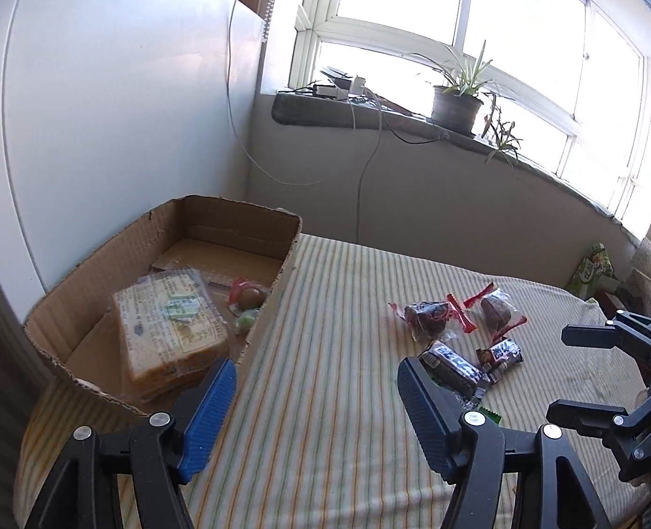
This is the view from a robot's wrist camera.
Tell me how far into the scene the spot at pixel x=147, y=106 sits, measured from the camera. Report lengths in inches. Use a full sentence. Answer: The z-distance from the camera to the spot at pixel x=147, y=106 is 9.7 in.
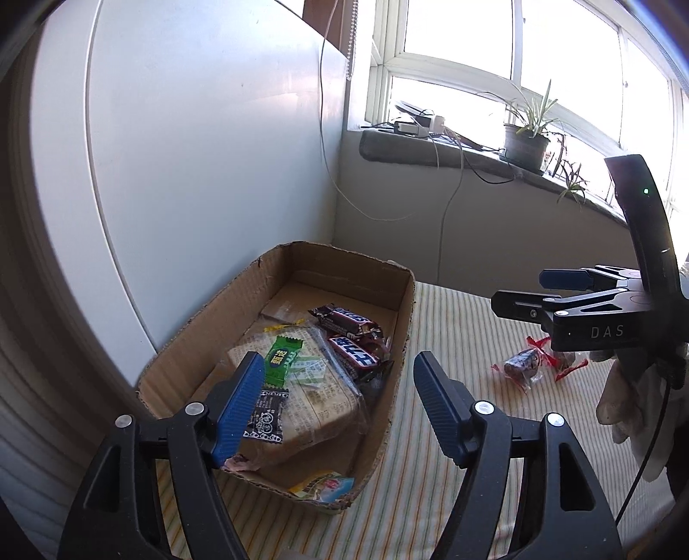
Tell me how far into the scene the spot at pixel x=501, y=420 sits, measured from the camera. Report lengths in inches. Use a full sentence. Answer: The z-distance from the camera to the spot at pixel x=501, y=420 is 2.5 in.
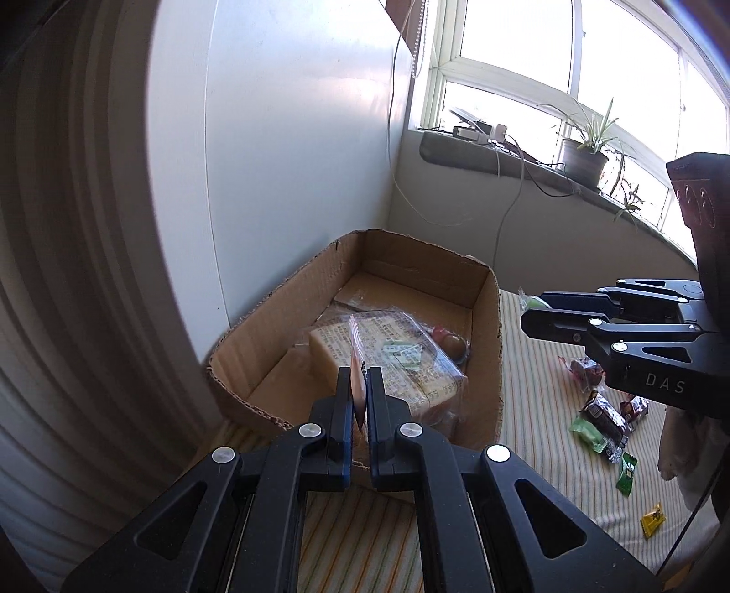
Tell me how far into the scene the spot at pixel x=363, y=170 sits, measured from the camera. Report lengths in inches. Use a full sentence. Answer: The z-distance from the camera to the spot at pixel x=363, y=170 is 15.4 in.
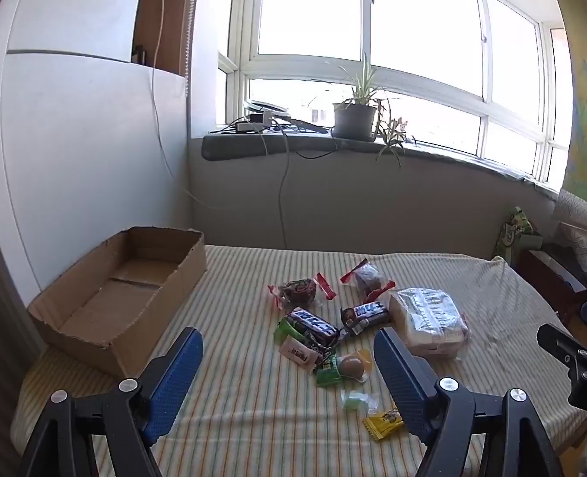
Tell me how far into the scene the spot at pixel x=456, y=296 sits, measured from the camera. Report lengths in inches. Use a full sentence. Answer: The z-distance from the camera to the spot at pixel x=456, y=296 is 14.8 in.
